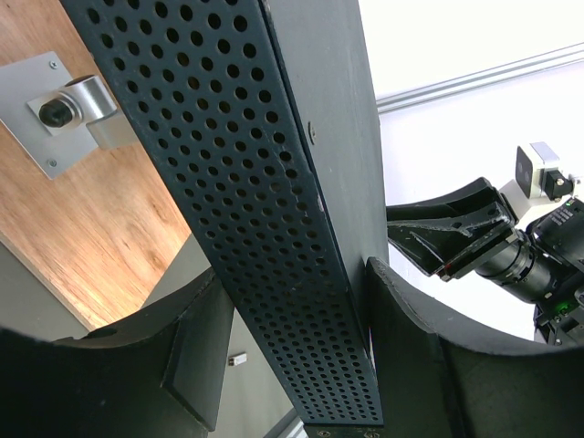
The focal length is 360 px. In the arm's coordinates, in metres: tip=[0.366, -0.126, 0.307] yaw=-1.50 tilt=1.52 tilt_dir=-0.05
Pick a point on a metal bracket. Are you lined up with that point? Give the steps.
Metal bracket: at (59, 116)
Spot straight below the gripper: (298, 265)
Gap right in the picture ≈ -0.016 m
Gap up in the picture ≈ 0.183 m
Picture right, in the arm's axes = (cos(yaw), sin(yaw)) = (cos(-1.50), sin(-1.50)) = (0.071, -0.997)
Picture up, in the arm's axes = (-sin(yaw), cos(yaw)) = (0.997, 0.071)
Move = gap right · picture right + gap up · picture up = -0.016 · (0.071, -0.997) + 0.183 · (0.997, 0.071) = (0.181, 0.029) m
Target = tip + move = (0.366, -0.126) + (0.181, 0.029) = (0.547, -0.097) m
Distance to move = √(0.181² + 0.029²) = 0.183 m
Lined up (within 0.02 m)? 0.183 ≥ 0.02, so no
